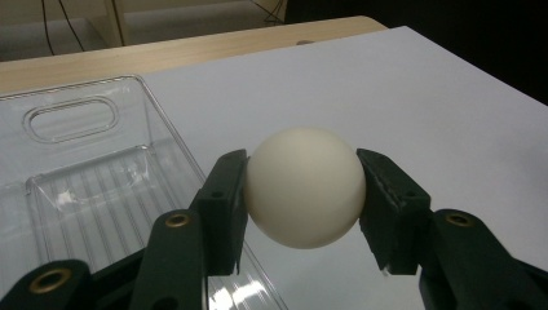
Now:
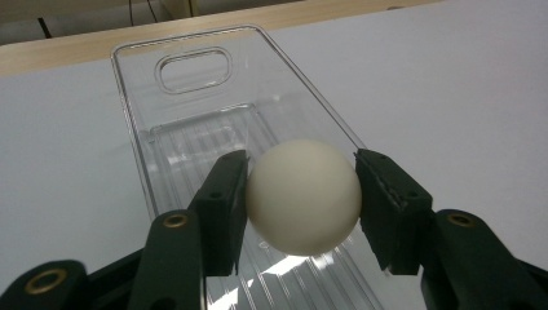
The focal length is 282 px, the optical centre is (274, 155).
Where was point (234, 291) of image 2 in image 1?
out of view
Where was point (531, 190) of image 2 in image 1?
hidden
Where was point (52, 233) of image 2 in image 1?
out of view
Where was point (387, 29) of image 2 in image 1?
[292, 64]
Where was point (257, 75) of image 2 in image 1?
[147, 119]
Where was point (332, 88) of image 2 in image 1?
[233, 125]
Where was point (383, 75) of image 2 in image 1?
[283, 110]
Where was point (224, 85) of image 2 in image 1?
[112, 130]
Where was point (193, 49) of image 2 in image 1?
[67, 99]
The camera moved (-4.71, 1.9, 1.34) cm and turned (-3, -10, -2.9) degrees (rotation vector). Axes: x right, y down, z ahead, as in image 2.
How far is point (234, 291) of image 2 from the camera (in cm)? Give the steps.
Same point in image 1: out of view, so can't triangulate
Depth by eye: about 16.1 cm
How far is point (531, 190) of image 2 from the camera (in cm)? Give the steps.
Same point in image 1: hidden, so can't triangulate
Depth by eye: about 22.2 cm
